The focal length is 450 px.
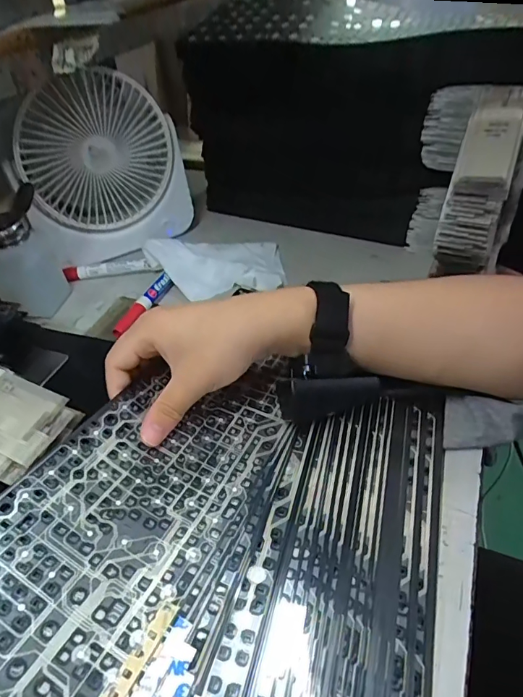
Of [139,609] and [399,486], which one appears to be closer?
[139,609]

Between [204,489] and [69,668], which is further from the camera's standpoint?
[204,489]

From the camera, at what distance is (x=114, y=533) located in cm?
26.4

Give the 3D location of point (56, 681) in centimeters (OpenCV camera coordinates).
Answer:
(-9.5, 15.4, 20.9)

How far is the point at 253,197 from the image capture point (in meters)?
0.610

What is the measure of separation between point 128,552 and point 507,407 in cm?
29.2

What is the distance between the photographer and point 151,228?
1.882 feet

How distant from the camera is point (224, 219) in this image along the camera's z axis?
641 mm

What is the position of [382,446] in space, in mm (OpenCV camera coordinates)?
(88, 71, 328)

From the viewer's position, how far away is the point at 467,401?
35.8 cm

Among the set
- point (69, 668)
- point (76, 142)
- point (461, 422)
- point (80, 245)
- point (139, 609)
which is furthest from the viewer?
point (80, 245)

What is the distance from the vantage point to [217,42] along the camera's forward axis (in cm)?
48.4

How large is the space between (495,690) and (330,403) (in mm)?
440

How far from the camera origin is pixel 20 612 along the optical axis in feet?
0.735

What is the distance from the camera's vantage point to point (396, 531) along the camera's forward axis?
0.287 m

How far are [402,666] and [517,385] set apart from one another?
21.0cm

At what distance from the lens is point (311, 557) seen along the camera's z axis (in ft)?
0.868

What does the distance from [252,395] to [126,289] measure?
24.6cm

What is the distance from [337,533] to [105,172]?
0.448 metres

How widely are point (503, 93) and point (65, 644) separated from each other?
51.4cm

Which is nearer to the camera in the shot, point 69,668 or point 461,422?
point 69,668

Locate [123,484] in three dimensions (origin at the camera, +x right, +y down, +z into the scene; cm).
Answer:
(-8.8, 8.7, 29.0)

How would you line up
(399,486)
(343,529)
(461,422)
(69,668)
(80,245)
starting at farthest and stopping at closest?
(80,245)
(461,422)
(399,486)
(343,529)
(69,668)
